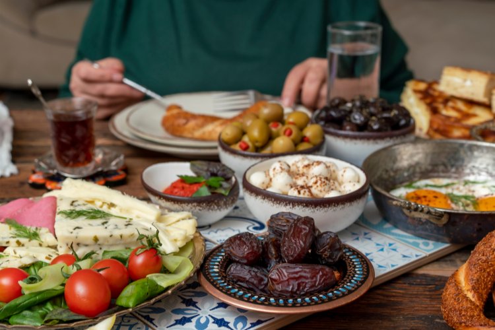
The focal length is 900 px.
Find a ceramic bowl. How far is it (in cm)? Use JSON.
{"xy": [307, 206], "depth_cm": 72.7}
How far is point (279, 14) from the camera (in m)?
1.264
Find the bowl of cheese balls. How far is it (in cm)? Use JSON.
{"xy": [307, 189], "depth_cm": 74.4}
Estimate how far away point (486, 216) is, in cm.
71.3
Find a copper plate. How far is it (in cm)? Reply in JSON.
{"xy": [288, 305], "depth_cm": 61.7}
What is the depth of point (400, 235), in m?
0.766
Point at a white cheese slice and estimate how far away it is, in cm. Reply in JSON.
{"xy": [106, 198], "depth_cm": 74.3}
